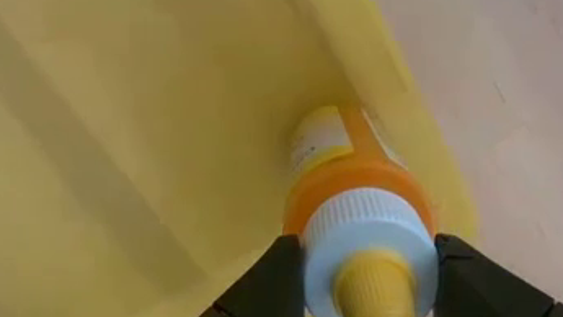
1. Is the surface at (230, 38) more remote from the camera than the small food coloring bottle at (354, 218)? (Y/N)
Y
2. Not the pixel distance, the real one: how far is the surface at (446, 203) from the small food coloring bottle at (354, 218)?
11.3cm
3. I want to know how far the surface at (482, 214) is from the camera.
19.8cm
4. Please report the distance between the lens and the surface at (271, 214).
19.7cm
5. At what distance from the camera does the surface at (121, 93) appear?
18.6cm
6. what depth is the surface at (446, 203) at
19.7cm
